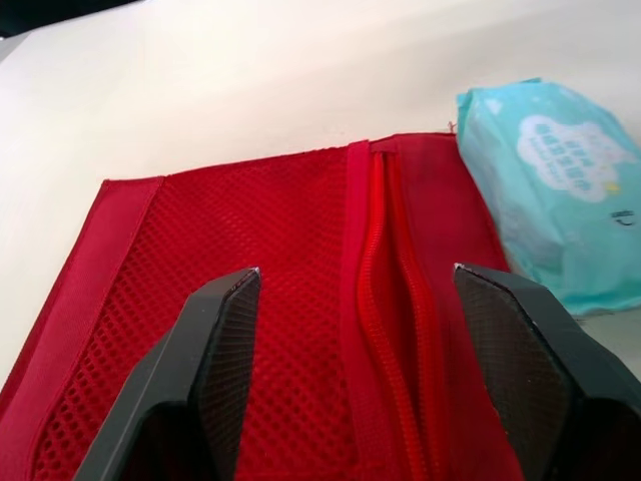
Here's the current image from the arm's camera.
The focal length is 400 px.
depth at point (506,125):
13.6 centimetres
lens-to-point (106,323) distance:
15.0 centimetres
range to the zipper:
12.4 centimetres
